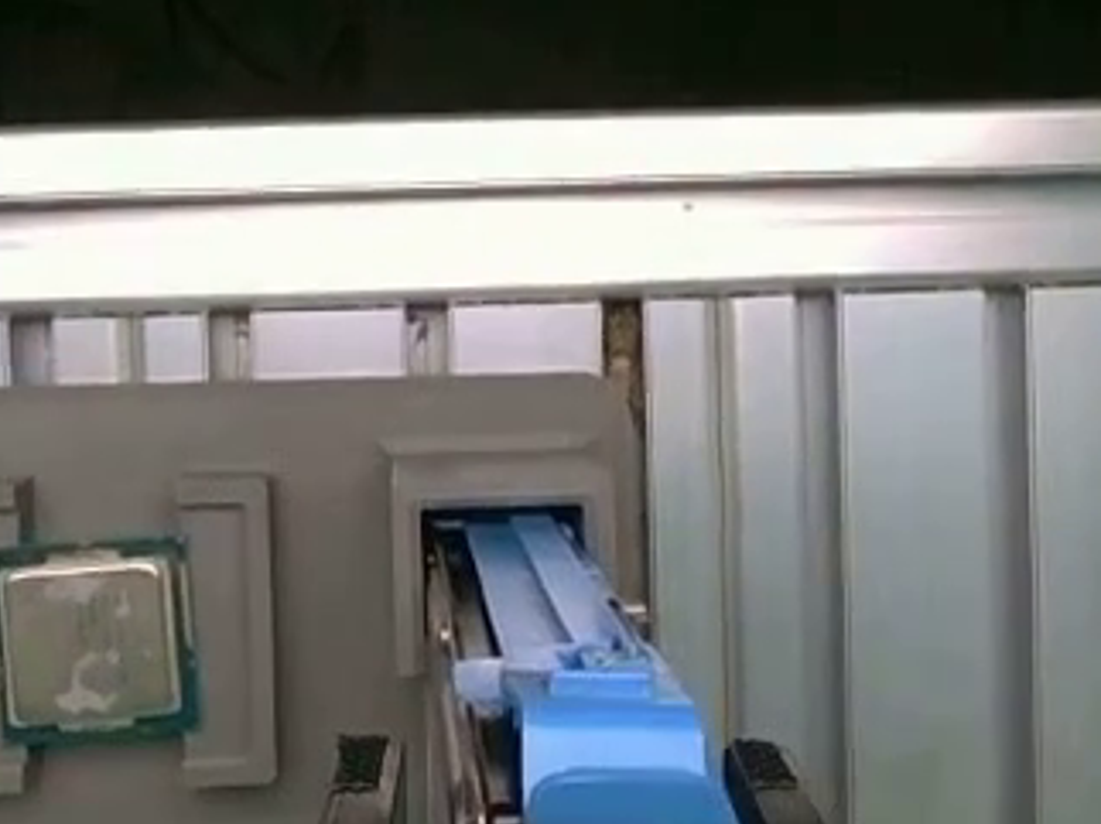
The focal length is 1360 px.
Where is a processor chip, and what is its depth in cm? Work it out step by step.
Position in the image: (90, 617)
Endpoints: (87, 544), (100, 739)
Apparent size = sqrt((100 - 87)**2 + (739 - 544)**2) = 195 px
Actual size ~ 3.7 cm
Distance from the camera = focal length * actual size / apparent size = 1360 * 3.7 / 195 = 25.8 cm
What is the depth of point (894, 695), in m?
0.28
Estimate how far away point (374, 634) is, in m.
0.27
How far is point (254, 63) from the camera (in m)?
1.09
